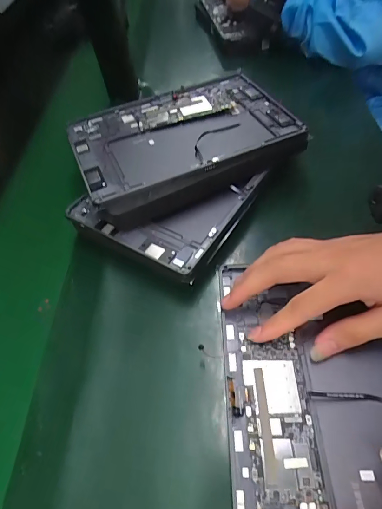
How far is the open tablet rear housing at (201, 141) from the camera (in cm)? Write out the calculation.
Opposite edges: (88, 198), (302, 122)
Physical size ≈ 26.0 cm
Size in the image = √((302 - 88)² + (198 - 122)²) = 227 px
Focal length ≈ 350 px
Distance from the camera = focal length × physical size / size in the image = 350 × 26.0 / 227 = 40.1 cm
